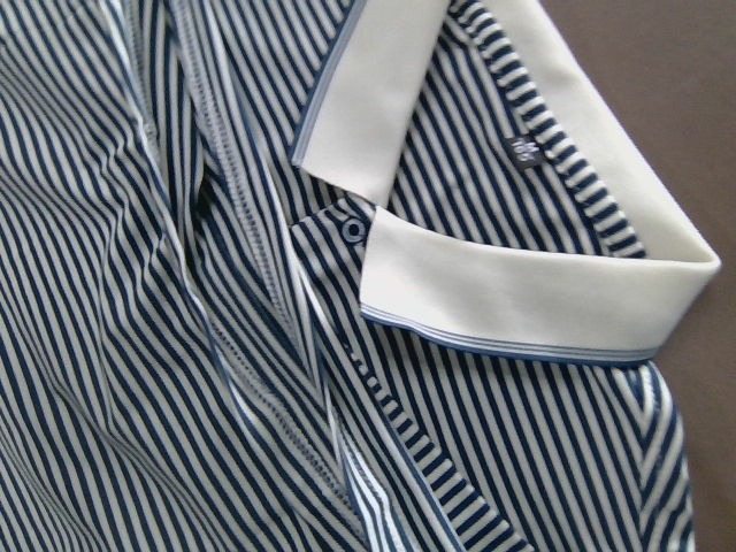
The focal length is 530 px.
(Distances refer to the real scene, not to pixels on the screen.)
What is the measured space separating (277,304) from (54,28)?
0.588 ft

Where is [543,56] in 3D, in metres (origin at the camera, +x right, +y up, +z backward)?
(0.073, 0.091, -0.222)

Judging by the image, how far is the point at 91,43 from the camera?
10.14 inches

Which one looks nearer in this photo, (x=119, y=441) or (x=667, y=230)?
(x=667, y=230)

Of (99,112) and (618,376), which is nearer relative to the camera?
(618,376)

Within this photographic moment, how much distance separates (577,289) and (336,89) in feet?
0.43

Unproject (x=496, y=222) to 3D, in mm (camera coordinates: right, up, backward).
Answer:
(53, 22, -223)

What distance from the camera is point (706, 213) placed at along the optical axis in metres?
0.21

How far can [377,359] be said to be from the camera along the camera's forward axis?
0.23 m

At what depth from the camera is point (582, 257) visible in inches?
8.24

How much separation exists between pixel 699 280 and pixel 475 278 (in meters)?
0.08

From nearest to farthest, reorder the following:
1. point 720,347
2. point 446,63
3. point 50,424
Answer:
point 720,347 < point 446,63 < point 50,424

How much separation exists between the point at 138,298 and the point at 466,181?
154 mm

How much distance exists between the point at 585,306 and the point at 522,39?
114 millimetres

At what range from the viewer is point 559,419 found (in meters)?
0.21

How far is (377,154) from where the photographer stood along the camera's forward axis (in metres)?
0.23

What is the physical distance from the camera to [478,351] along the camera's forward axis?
217 millimetres

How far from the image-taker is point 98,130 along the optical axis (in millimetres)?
258

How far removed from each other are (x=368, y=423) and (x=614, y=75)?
176 millimetres

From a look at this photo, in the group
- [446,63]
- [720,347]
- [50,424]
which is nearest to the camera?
[720,347]

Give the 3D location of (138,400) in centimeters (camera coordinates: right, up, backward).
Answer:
(-10.3, -5.7, -23.8)

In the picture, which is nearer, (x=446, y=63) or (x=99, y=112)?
(x=446, y=63)

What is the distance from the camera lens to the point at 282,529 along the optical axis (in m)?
0.23
